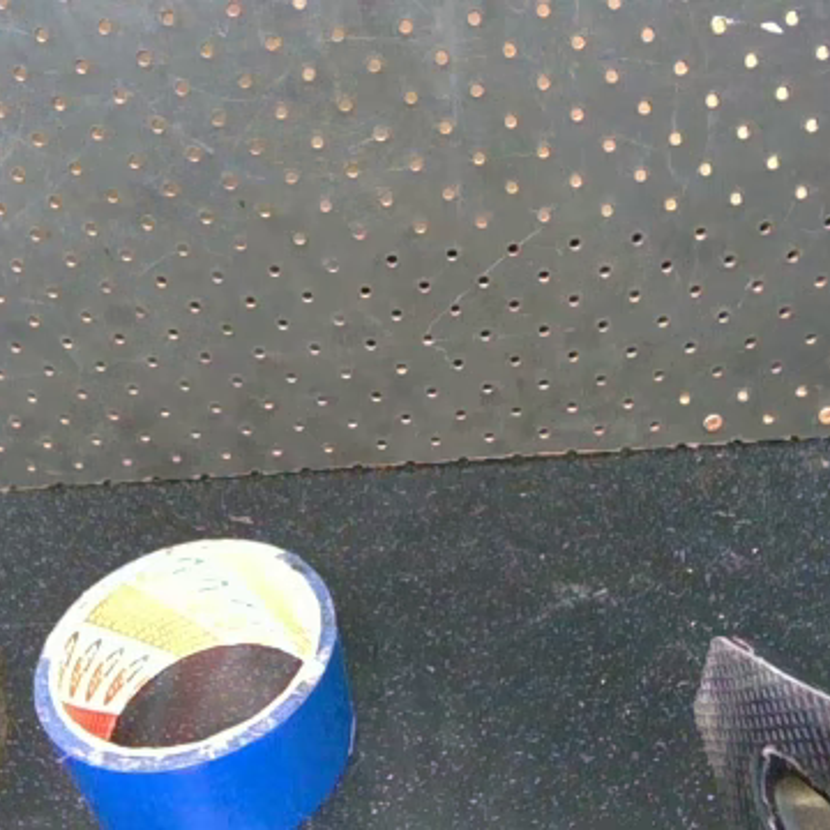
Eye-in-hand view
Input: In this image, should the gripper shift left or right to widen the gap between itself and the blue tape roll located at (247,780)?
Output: Right.
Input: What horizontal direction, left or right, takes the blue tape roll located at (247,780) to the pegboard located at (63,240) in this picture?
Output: Left.
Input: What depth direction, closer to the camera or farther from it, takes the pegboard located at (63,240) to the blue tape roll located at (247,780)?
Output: Closer.
